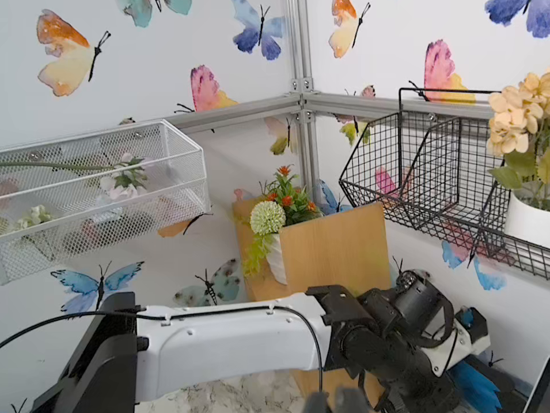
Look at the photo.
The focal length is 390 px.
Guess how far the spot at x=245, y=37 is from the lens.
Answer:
I'd estimate 76.0 centimeters.
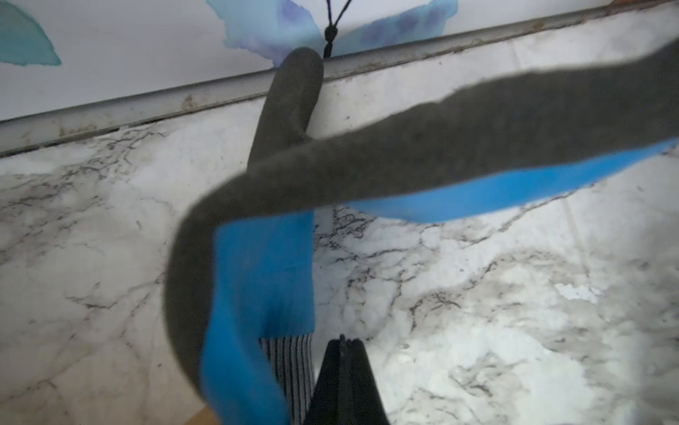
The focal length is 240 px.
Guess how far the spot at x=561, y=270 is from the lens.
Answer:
I'd estimate 11.9 centimeters.
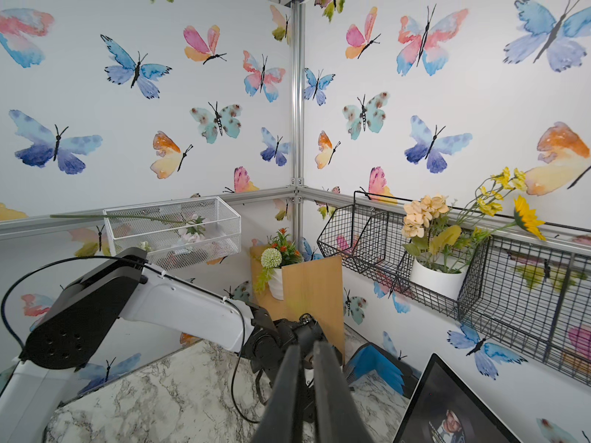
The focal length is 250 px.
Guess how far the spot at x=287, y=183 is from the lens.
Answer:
I'd estimate 91.1 centimeters.
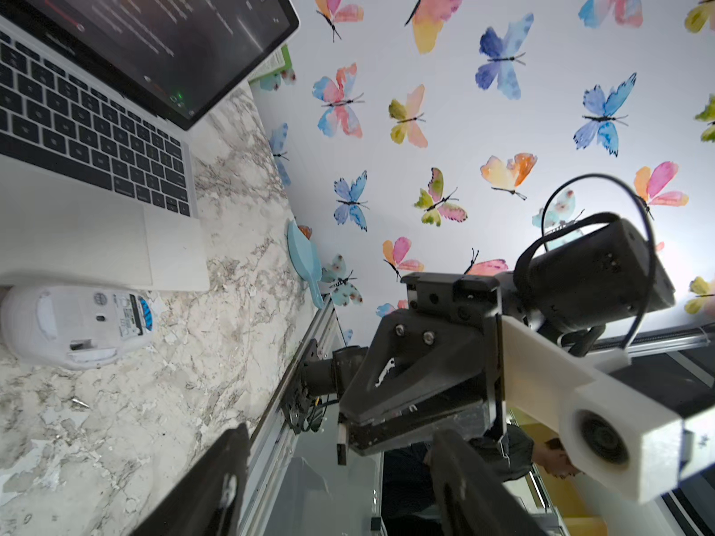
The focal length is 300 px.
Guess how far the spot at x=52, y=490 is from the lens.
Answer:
I'd estimate 20.0 centimeters.
